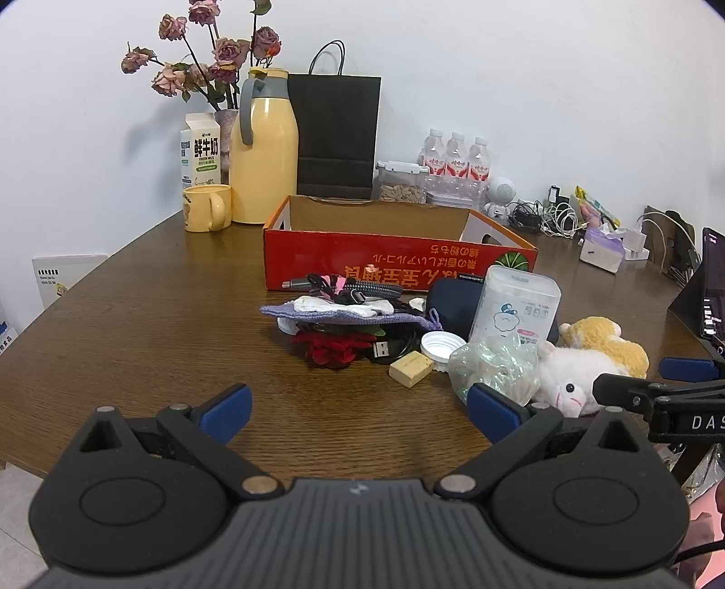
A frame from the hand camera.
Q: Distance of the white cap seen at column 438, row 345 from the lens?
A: It's about 0.273 m away.
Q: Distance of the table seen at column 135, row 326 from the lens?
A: It's about 0.283 m away.
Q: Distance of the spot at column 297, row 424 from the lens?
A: It's about 0.209 m away.
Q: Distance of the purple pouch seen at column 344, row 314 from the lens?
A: It's about 0.238 m away.
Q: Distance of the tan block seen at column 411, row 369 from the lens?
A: It's about 0.251 m away.
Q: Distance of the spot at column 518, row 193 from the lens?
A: It's about 0.882 m away.
